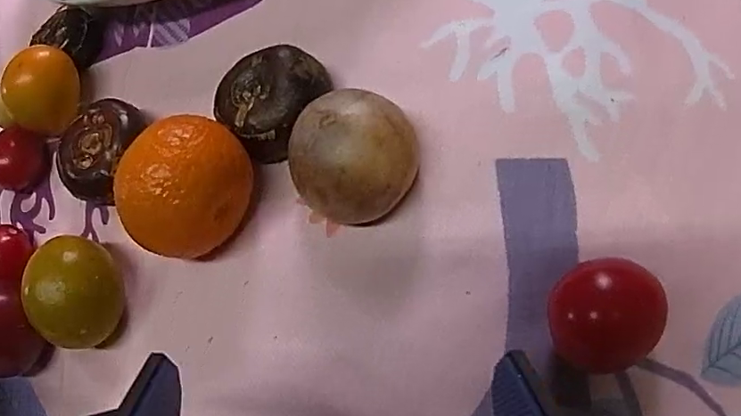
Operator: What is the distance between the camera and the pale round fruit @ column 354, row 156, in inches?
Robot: The range from the camera to the pale round fruit @ column 354, row 156 is 6.0 inches.
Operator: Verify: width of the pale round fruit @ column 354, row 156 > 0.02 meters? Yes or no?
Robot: yes
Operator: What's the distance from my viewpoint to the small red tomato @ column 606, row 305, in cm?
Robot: The small red tomato @ column 606, row 305 has a depth from the camera of 12.4 centimeters.
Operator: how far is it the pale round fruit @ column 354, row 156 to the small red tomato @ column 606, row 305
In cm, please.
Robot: A string stretched from the pale round fruit @ column 354, row 156 to the small red tomato @ column 606, row 305 would measure 7.9 centimeters.
